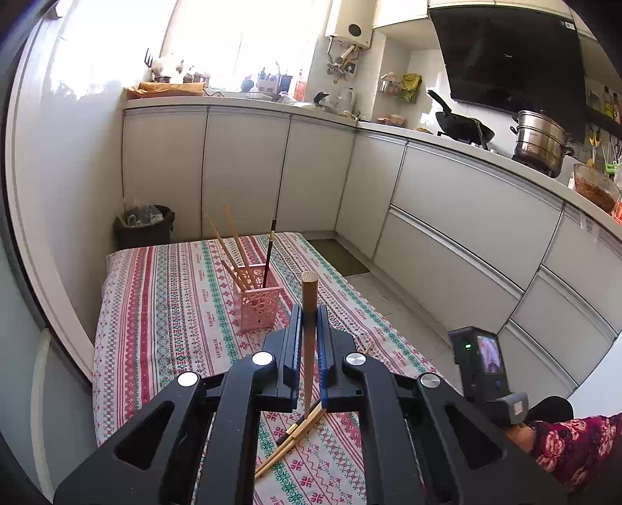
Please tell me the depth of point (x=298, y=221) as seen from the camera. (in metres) 1.385
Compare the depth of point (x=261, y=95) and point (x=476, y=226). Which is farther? point (x=261, y=95)
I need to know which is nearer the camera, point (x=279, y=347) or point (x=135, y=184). point (x=279, y=347)
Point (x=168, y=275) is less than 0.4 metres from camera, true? no
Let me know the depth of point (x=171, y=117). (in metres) 0.783
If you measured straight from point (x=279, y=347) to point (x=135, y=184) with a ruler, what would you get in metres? 1.153
